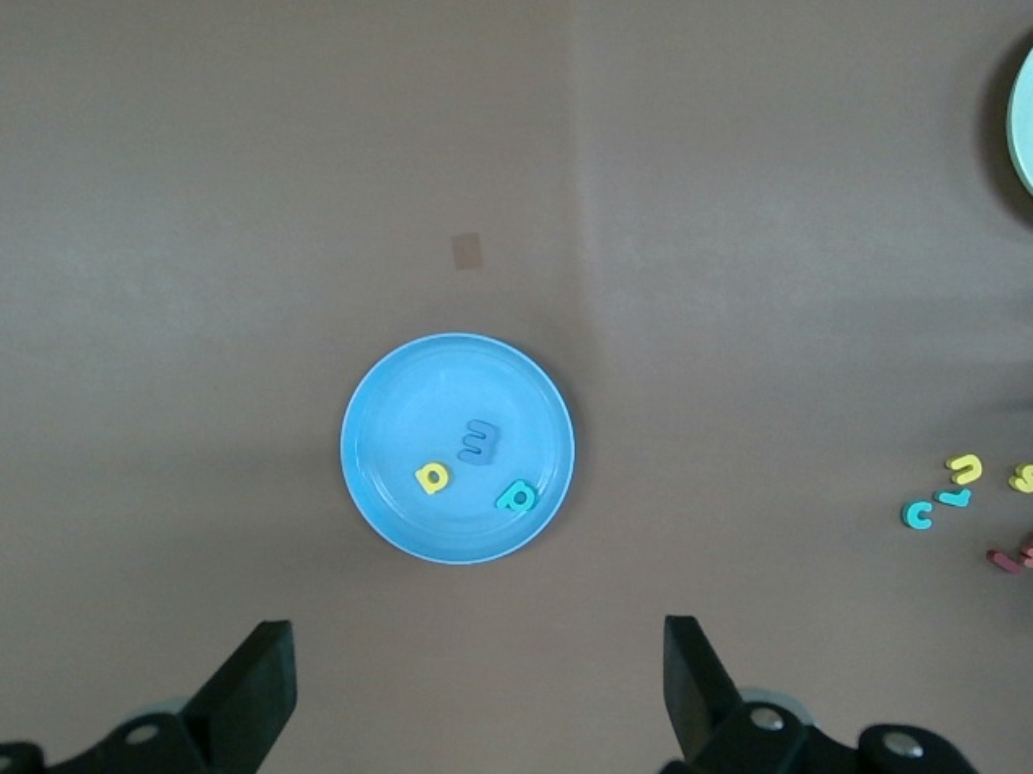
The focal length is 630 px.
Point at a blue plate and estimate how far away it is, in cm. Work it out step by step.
Location: (457, 402)
Edge pixels: (341, 449), (573, 449)
Size in the image = 573 - 341 = 232 px
True size ~ 19.7 cm
Depth = focal length * true size / size in the image = 630 * 19.7 / 232 = 53.5 cm
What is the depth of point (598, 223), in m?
0.532
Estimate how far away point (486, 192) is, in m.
0.532
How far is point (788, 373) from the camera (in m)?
0.540
